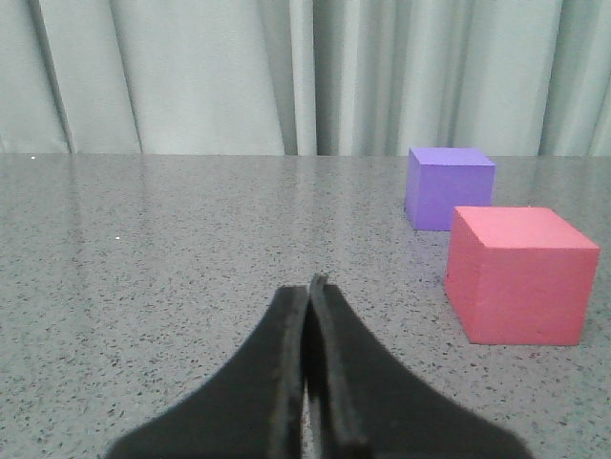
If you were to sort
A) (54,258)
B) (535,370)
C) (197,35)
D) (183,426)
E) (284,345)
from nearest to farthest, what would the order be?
(183,426)
(284,345)
(535,370)
(54,258)
(197,35)

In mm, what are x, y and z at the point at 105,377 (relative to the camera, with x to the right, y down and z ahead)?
(-100, 84, 236)

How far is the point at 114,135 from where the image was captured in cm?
63.8

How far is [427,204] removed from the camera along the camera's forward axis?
39.8 centimetres

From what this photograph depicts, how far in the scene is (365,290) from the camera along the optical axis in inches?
12.33

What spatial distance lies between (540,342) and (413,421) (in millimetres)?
231

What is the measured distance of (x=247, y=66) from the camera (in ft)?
2.01

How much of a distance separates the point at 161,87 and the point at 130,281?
37.6cm

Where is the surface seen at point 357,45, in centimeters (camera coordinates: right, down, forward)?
(6.7, -21.2, 61.3)

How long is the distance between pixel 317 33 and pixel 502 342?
0.49 metres

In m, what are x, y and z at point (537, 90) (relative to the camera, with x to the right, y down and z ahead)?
(0.303, -0.155, 0.620)

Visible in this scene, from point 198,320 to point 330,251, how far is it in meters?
0.12

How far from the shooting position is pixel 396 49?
64.1 cm

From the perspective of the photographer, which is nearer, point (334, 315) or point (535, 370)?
point (334, 315)

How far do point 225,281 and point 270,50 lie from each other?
1.318ft

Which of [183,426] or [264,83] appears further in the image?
[264,83]

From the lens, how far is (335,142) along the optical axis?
67.3 cm

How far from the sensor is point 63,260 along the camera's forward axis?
353mm

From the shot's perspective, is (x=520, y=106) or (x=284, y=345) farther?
(x=520, y=106)

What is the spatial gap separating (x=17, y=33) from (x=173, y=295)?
476 millimetres

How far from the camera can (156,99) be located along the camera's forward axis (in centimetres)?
63.1

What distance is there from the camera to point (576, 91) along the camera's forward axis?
2.049 feet

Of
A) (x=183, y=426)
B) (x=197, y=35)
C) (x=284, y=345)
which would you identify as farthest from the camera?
(x=197, y=35)
